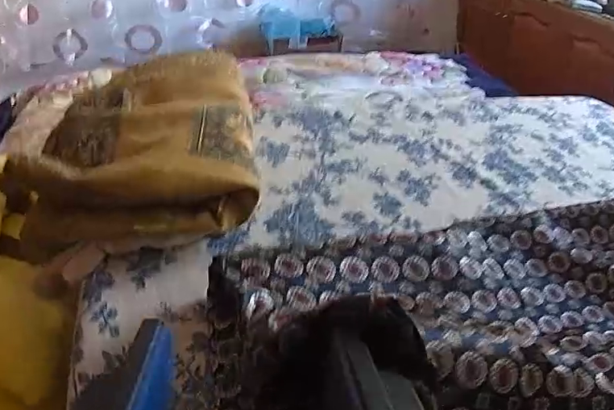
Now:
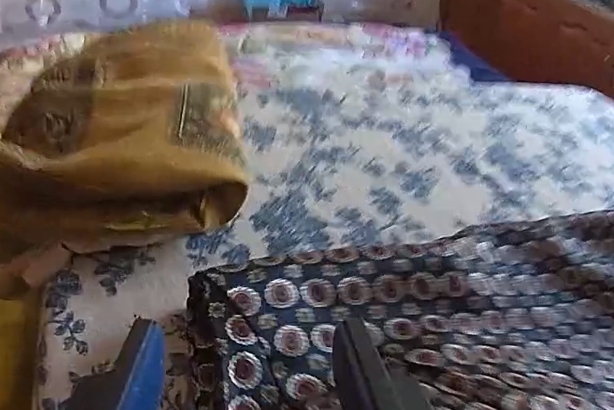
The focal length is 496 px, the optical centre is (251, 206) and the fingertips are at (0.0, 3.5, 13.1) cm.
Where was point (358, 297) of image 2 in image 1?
[359, 275]
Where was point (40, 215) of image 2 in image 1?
[77, 220]
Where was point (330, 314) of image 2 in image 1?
[333, 287]
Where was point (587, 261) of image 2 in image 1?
[573, 247]
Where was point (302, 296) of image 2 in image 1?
[308, 271]
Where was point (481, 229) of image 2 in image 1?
[472, 222]
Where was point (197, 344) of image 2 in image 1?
[216, 325]
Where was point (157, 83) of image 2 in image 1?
[178, 106]
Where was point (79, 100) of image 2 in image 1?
[109, 121]
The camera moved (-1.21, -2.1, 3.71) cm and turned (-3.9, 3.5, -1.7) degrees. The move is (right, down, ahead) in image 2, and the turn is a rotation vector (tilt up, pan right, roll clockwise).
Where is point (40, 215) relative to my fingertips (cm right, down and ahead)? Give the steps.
Same point in image 1: (77, 220)
Lens distortion: large, but it has little effect on this depth
With the camera's turn undone = (77, 220) rotated by (3.9, -3.5, 1.7) degrees = (42, 180)
Parallax in y = 180 - 215 = -35 px
Pixels from centre = 180 - 206 = -26 px
Depth = (focal length × move down - pixels from centre × move ahead) / parallax = (496 × (-2.1) - (-26) × 3.71) / (-35) = (-1041.6 - (-96.46)) / (-35) = -945.14 / (-35) = 27.0 cm
Right of the camera ≈ -12.3 cm
Down from the camera ≈ 0.5 cm
Offset = (right, down, depth) - fingertips = (-12.3, 0.5, 27.0) - (0.0, 3.5, 13.1) = (-12.3, -3.0, 13.9) cm
Between the fingers? no
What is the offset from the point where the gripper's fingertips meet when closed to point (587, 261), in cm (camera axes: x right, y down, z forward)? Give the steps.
Same point in image 1: (573, 247)
Lens distortion: too large to triangulate
Depth ≈ 27.0 cm
Right of the camera ≈ 22.0 cm
Down from the camera ≈ 3.7 cm
Offset = (right, down, depth) - fingertips = (22.0, 3.7, 27.0) - (0.0, 3.5, 13.1) = (22.0, 0.2, 13.9) cm
Between the fingers? no
